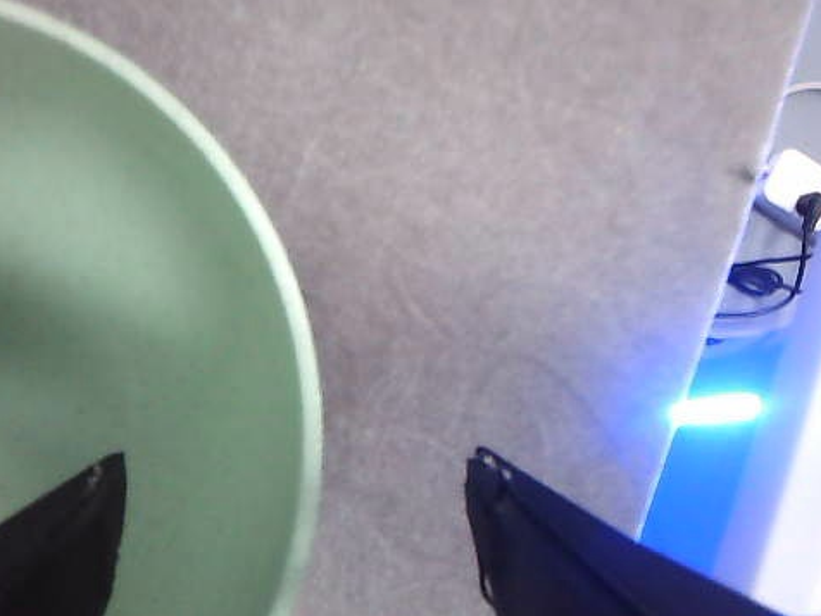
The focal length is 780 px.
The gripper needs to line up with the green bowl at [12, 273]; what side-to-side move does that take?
Left: 73 mm.
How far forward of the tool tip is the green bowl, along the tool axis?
Approx. 76 mm.
